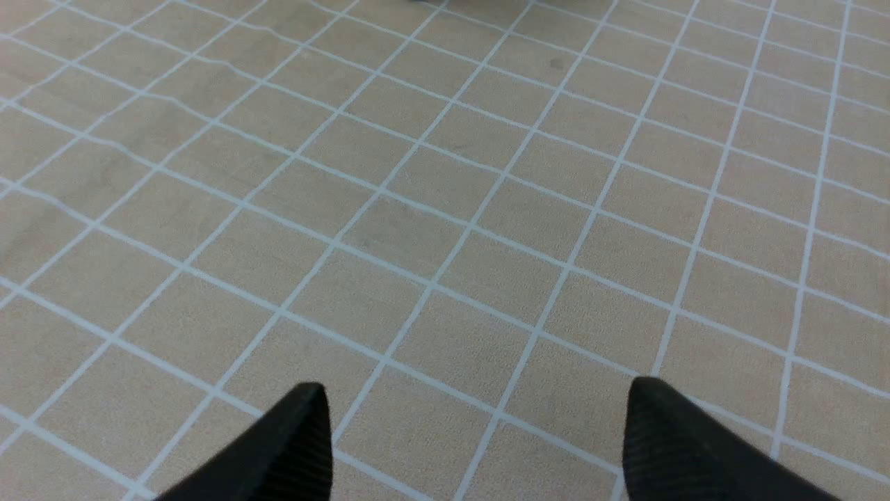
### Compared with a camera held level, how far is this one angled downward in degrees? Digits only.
51

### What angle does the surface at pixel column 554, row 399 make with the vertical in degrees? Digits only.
90

